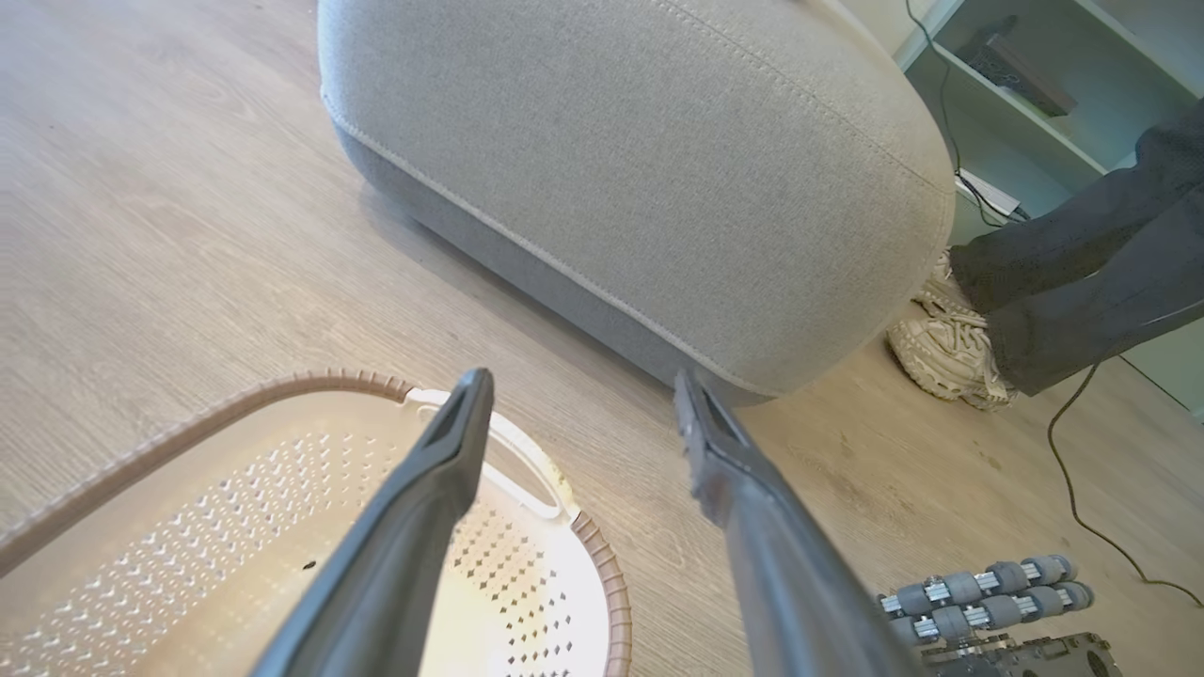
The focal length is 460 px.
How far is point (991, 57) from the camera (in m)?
1.188
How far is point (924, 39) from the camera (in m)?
1.277
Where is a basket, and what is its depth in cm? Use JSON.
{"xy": [161, 570], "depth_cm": 22.1}
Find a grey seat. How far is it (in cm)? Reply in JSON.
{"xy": [671, 153], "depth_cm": 34.2}
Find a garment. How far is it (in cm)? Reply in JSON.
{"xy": [1072, 316], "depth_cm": 67.8}
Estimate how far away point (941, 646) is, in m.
0.320
